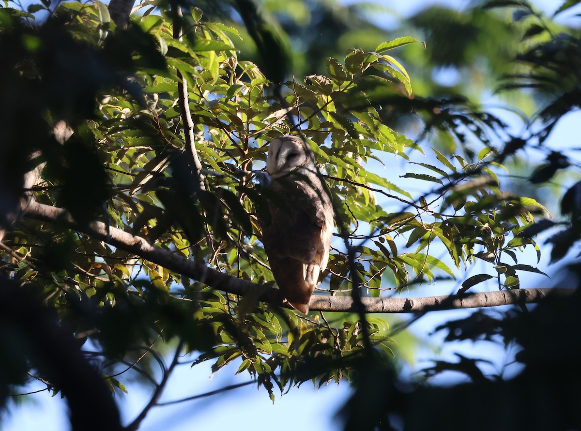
Operator: Estimate the camera's range to the green leaf located at column 397, row 43. (Unit: m) Round it.
Robot: 1.6
